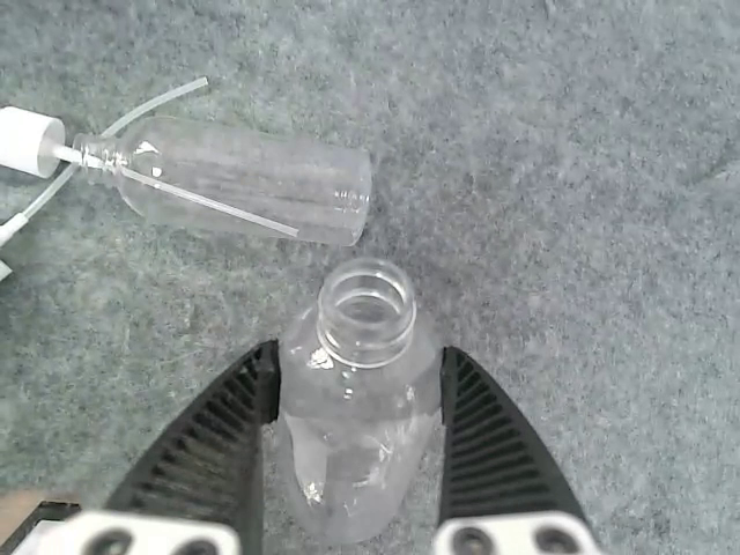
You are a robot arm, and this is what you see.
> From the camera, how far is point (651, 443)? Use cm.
30.0 centimeters.
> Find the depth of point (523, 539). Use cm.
7.4 centimeters.
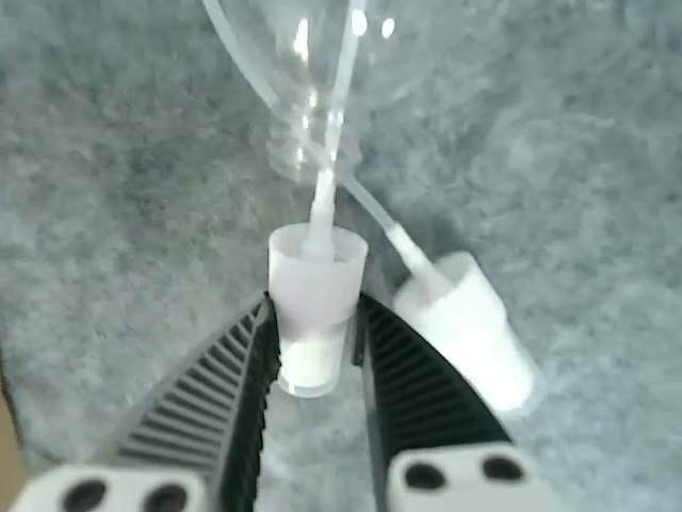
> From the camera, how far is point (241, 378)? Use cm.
9.9 centimeters.
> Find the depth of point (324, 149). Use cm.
11.7 centimeters.
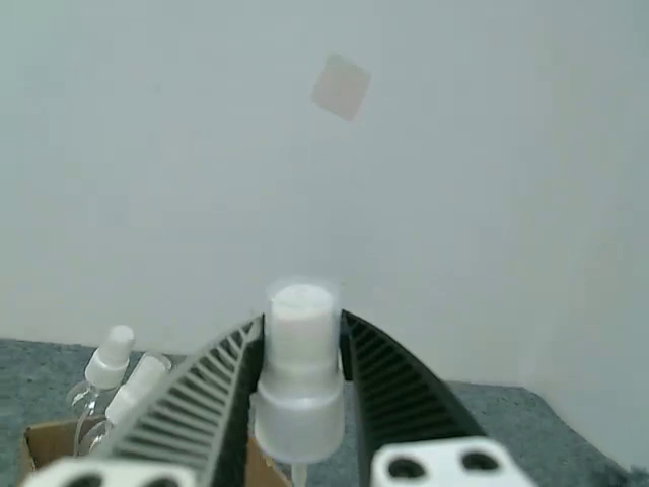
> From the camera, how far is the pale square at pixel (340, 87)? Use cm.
52.5 centimeters.
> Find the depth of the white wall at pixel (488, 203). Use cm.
66.6 centimeters.
